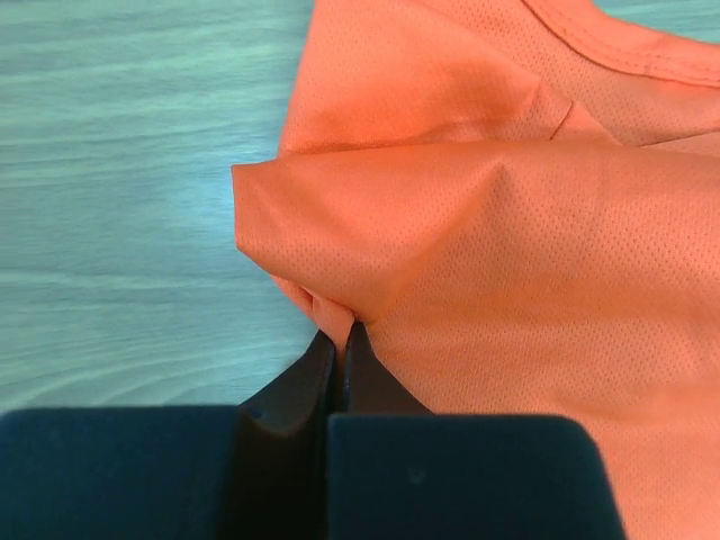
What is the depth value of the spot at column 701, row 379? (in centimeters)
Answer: 14cm.
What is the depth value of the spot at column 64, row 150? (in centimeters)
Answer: 15cm.
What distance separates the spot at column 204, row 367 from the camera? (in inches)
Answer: 6in.
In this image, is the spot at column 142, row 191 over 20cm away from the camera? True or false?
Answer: False.
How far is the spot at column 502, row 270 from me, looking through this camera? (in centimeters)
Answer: 13cm.
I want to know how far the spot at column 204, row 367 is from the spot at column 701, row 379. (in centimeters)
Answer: 17cm.
